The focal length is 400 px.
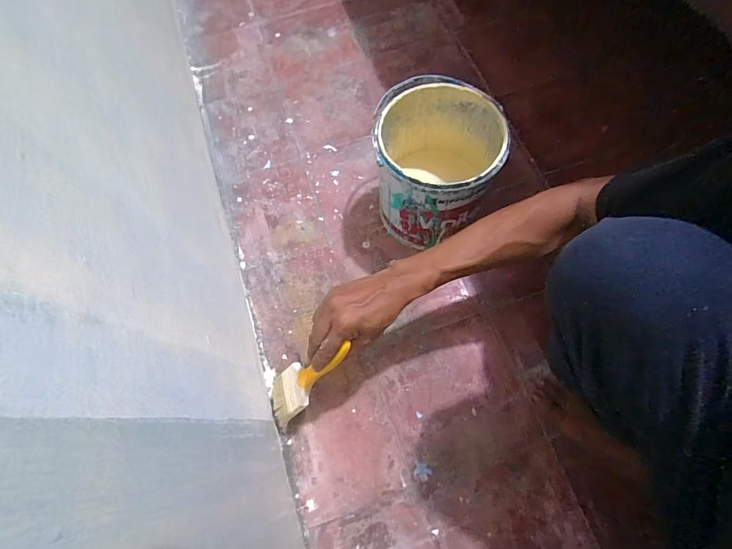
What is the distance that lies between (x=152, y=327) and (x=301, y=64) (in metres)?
0.73

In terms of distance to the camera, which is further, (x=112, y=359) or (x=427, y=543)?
(x=427, y=543)

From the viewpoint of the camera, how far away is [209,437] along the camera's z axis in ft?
1.22

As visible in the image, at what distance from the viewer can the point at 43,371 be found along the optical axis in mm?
212

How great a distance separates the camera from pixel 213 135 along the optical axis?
805 millimetres

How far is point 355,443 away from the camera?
22.70 inches

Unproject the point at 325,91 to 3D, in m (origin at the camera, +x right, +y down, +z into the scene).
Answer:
(-0.086, -0.386, 0.836)

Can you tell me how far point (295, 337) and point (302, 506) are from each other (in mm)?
239

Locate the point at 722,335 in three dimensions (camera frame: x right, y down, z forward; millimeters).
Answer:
(233, 40, 259)

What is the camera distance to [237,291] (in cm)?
65.7

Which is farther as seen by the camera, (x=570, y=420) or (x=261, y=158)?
(x=261, y=158)

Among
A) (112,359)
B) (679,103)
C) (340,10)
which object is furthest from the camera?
(340,10)

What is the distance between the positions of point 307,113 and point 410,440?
647 mm

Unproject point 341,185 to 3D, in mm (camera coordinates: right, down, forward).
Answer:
(-47, -168, 746)

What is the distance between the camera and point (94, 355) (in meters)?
0.26

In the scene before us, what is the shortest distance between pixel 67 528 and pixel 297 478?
408mm

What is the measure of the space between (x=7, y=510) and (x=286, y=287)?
0.51 metres

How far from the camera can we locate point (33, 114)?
28.1cm

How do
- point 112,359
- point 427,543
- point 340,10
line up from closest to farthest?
point 112,359 < point 427,543 < point 340,10

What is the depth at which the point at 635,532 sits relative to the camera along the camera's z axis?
1.628ft

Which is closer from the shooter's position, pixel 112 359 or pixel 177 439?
pixel 112 359

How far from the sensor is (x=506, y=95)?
0.81m

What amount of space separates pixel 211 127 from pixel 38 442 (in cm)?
74.4
